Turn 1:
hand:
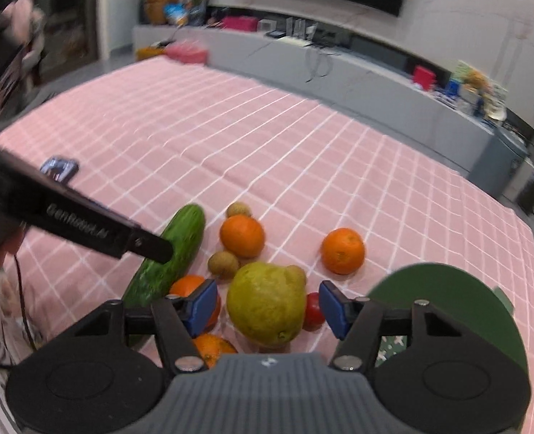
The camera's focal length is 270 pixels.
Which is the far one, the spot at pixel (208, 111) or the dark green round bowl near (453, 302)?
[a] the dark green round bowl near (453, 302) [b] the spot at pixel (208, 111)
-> b
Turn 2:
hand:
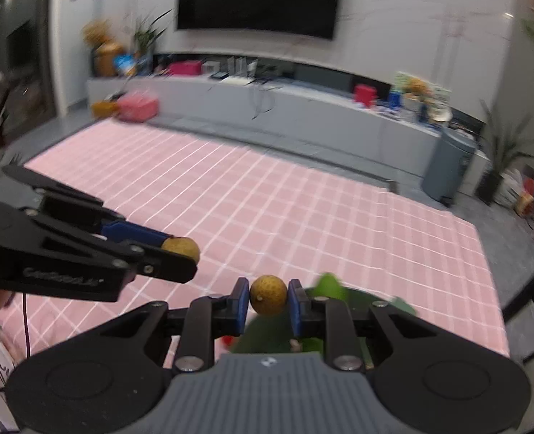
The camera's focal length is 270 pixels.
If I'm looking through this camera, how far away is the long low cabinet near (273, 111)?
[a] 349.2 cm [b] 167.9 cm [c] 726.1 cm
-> b
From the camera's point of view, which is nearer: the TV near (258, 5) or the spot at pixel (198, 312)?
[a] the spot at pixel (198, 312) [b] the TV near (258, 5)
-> a
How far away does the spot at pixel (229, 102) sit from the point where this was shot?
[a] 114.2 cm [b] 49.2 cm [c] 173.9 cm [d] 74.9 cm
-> c
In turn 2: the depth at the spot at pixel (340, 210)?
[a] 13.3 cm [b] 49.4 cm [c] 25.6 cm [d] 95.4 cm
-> b
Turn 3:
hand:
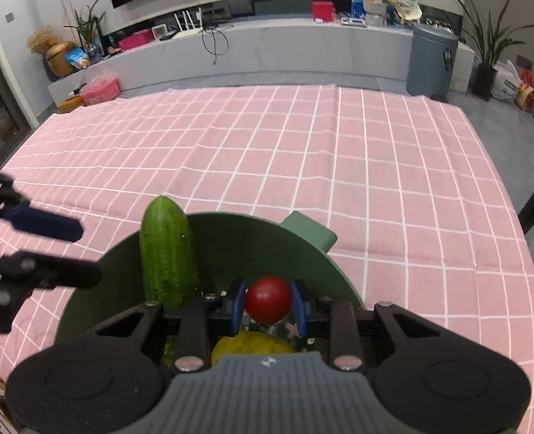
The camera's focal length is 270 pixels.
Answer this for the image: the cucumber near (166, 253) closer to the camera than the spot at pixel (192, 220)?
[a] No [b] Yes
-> b
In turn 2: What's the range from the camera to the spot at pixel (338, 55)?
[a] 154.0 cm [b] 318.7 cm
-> a
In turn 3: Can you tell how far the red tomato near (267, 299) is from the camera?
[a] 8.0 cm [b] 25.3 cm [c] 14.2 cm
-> c
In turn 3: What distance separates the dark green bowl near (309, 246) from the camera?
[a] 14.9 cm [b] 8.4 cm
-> a
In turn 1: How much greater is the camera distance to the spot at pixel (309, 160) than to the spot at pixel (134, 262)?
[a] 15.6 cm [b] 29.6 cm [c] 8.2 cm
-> a
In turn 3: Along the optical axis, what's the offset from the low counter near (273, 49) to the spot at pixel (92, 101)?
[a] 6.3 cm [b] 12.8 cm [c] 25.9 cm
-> c
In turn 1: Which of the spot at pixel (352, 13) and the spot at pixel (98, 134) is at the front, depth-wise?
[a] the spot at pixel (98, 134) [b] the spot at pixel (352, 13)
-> a
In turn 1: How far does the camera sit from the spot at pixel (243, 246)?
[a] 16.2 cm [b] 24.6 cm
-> b
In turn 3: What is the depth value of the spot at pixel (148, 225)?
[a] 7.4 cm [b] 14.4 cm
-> b
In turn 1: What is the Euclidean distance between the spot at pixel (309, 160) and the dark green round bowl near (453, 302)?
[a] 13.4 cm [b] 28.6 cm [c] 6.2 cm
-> b
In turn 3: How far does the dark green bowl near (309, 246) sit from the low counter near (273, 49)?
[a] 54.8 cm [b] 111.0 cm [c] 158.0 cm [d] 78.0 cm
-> c
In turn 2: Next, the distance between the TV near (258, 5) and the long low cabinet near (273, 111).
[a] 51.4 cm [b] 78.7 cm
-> b
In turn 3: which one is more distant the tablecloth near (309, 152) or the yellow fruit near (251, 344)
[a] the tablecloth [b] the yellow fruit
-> a
